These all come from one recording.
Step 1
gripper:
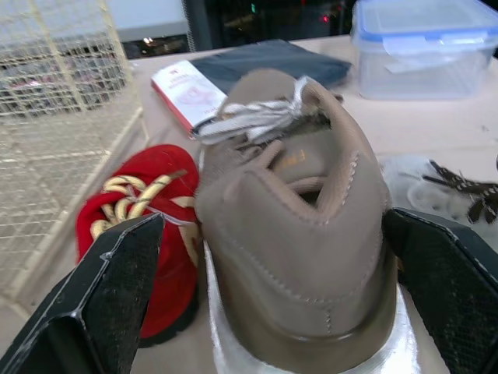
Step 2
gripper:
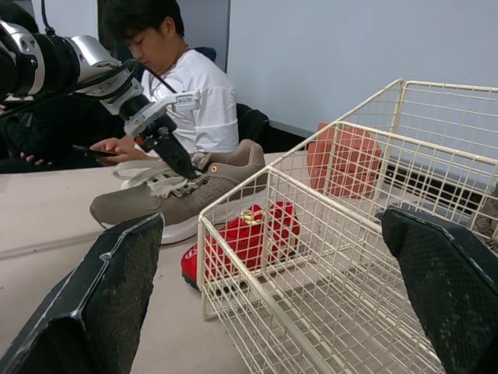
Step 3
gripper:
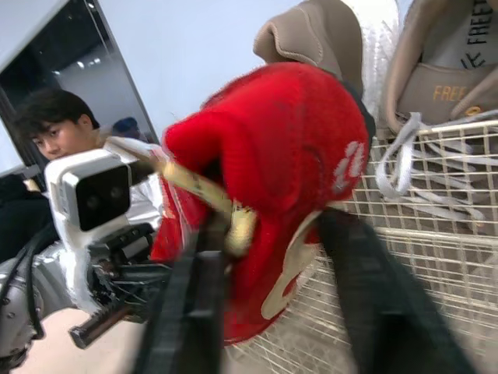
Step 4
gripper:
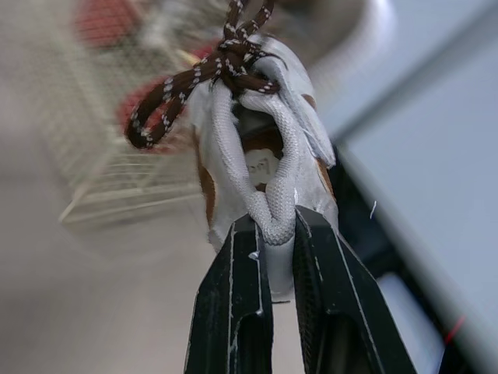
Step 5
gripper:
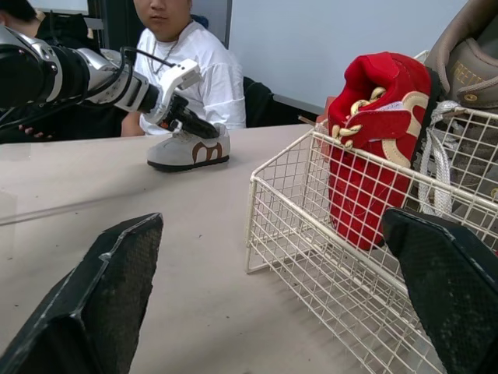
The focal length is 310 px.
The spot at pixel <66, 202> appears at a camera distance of 39.5 cm.
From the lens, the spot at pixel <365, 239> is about 25.1 cm away.
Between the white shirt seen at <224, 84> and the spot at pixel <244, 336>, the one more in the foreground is the spot at pixel <244, 336>.
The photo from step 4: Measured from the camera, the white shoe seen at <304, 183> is 10.3 cm away.
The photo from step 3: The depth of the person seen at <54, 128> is 85.1 cm.
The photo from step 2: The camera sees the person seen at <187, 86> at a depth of 89.2 cm.
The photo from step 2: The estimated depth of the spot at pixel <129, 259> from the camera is 7.4 cm.
